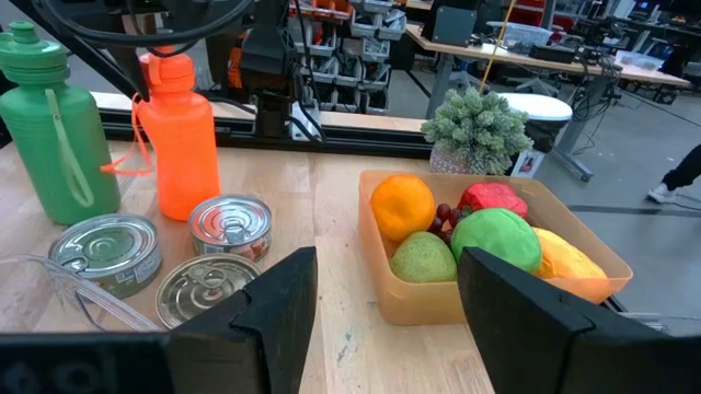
> Does nudging the green pear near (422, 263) on its right side, as the camera sees it, move it farther or closer, relative to the bottle near (49, 114)?
closer
> Ranking the objects by how close they appear to the image's bottom edge, closest first, does the green pear rank above the bottle near (49, 114)?
yes
> If a printer prints this photo starting from its bottom edge, which of the bottle near (49, 114) or the green pear gets printed first?
the green pear
> If the robot clears objects from left to right in the image, which does it pick first, the green pear or the bottle near (49, 114)?
the bottle
